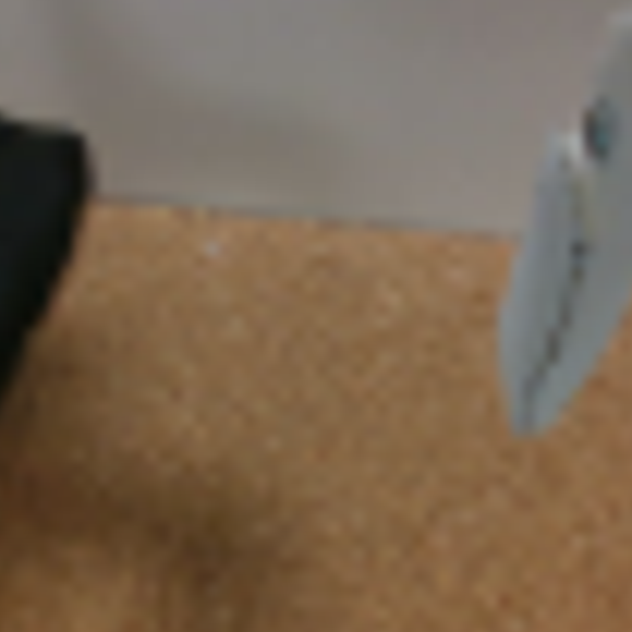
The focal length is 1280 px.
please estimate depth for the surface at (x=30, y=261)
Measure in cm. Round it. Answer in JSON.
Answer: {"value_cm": 27}
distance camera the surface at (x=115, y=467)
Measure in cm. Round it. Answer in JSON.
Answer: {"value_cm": 42}
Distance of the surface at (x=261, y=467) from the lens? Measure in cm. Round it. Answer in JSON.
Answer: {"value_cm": 42}
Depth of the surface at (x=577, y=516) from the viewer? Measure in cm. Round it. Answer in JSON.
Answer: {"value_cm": 41}
